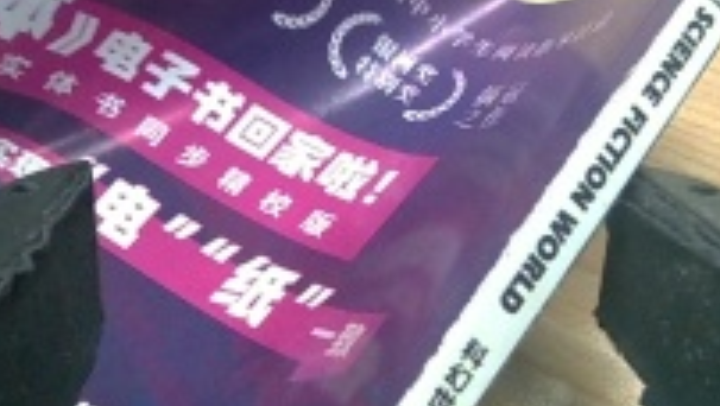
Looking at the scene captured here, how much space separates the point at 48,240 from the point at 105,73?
0.070m

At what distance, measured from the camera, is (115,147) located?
142 mm

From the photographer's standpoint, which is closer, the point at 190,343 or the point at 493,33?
the point at 190,343

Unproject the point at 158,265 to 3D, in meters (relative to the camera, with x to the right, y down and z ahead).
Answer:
(-0.035, 0.011, 0.133)

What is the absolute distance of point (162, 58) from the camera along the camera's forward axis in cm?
14.0

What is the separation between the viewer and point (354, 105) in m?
0.145

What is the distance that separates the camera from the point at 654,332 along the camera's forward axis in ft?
0.285

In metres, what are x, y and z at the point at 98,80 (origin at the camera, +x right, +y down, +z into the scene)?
(-0.048, -0.023, 0.137)

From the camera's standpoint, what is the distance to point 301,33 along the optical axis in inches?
5.68

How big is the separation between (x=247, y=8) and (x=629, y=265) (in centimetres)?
8.3

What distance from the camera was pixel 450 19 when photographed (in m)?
0.151

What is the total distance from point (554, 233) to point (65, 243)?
2.08 inches

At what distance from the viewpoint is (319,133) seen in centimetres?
14.3

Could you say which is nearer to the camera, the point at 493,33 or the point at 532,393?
the point at 532,393

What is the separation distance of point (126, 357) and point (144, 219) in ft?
0.084

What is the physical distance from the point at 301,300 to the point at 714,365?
64 mm

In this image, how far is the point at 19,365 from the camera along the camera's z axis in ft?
0.230

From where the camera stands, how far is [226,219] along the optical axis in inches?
5.37

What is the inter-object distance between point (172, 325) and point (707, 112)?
0.333 ft

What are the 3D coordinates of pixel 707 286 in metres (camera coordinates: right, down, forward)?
(0.033, 0.008, 0.078)
